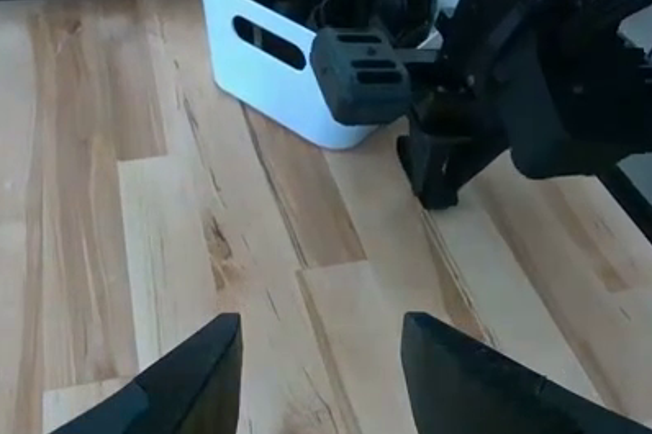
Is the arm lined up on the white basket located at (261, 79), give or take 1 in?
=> No.
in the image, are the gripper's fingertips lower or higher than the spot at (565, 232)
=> Lower.
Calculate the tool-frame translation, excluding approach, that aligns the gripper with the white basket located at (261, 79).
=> Left: 0.9 in; up: 1.6 in.
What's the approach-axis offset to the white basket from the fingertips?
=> About 10.5 in.
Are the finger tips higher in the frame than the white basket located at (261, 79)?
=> No.
